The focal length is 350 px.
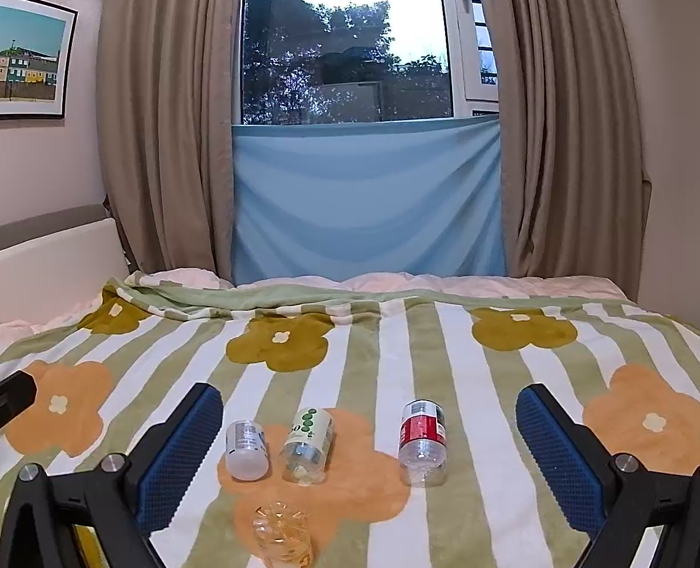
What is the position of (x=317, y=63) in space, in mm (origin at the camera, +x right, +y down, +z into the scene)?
(-140, -869, 1188)

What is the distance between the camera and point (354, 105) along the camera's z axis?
1232 mm

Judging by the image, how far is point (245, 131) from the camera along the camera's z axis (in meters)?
1.28

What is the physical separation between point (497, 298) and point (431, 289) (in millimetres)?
206

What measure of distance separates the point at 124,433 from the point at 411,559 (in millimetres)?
522

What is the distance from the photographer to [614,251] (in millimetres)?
1076

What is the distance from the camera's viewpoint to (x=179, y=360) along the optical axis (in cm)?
72.6

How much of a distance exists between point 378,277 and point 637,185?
102.2cm

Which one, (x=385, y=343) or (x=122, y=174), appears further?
(x=122, y=174)

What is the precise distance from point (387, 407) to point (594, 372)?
405mm

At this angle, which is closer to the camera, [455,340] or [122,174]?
[455,340]

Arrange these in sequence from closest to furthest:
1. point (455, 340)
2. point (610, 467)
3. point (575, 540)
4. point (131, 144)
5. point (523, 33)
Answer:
point (610, 467) → point (575, 540) → point (455, 340) → point (523, 33) → point (131, 144)

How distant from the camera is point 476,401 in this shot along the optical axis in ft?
1.85

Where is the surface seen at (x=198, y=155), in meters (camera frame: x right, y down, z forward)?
(-0.555, -0.464, 1.133)

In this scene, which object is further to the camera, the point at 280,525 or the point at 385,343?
the point at 385,343

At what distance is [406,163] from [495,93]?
1.512ft

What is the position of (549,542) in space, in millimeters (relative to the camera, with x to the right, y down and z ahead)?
(231, 308, 281)

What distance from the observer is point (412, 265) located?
1355 mm

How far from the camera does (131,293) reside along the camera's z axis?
3.096 feet

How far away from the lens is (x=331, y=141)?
126.3 cm

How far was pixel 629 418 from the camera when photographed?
16.72 inches

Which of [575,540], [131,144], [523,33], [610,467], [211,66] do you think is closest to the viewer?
[610,467]

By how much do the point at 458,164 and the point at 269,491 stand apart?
120.3 centimetres
